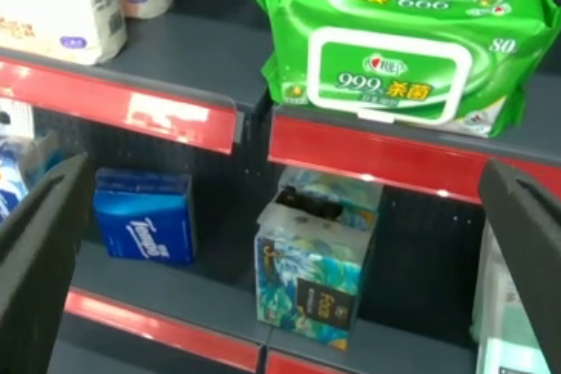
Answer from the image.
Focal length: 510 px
In terms of distance from the camera, is the green wipes pack closer or farther than the teal box at 311,250?
A. farther B. closer
Answer:
B.
Is the teal box at 311,250 over 26 centimetres across?
A. No B. Yes
Answer:
A.
So to get the blue box at 141,201 to the green wipes pack, are we moving it closer to the camera or farther from the camera?
A. closer B. farther
Answer:
A.
To reach the teal box at 311,250, which vertical direction in the picture must the green wipes pack travel?
A. up B. down
Answer:
B.
On the image's horizontal axis, does the teal box at 311,250 fall left or right of the green wipes pack?
A. left B. right
Answer:
A.
Which way, left or right, should the green wipes pack be dragged across the image to reach the blue box at 141,201?
A. right B. left
Answer:
B.
